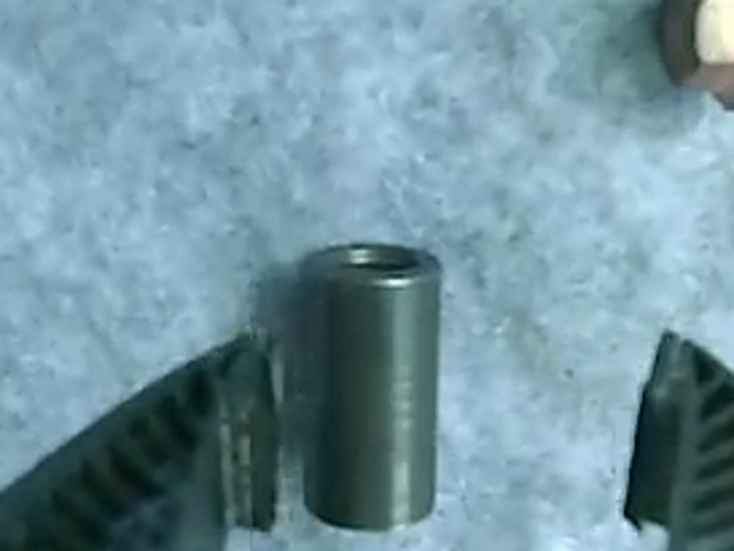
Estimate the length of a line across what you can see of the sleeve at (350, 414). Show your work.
Real span ≈ 3.6 cm
Endpoints: (350, 245), (350, 528)
Span in the image = 528 − 245 = 283 px
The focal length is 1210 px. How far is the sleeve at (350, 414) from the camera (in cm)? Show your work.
Distance = focal length × real span / span in the image = 1210 × 3.6 / 283 = 15.4 cm
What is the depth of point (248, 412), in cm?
11.7
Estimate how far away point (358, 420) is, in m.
0.151
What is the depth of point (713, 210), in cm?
16.3
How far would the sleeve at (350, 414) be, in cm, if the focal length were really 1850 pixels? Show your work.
Distance = focal length × real span / span in the image = 1850 × 3.6 / 283 = 23.5 cm
